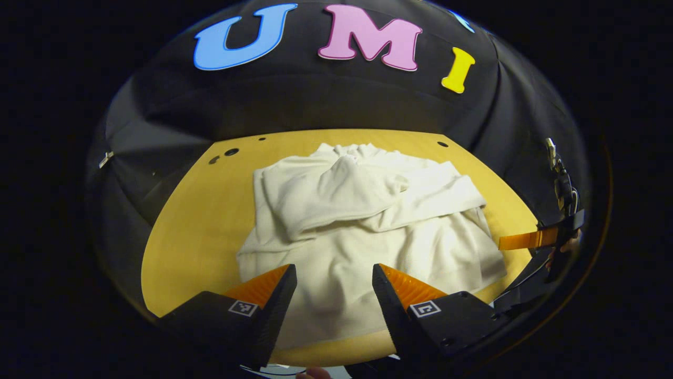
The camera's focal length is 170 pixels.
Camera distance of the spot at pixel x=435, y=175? about 389 mm
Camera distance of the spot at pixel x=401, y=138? about 625 mm
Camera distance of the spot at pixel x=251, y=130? about 554 mm
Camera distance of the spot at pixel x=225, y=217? about 279 mm
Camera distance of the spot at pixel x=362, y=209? about 243 mm
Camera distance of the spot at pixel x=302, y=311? about 155 mm
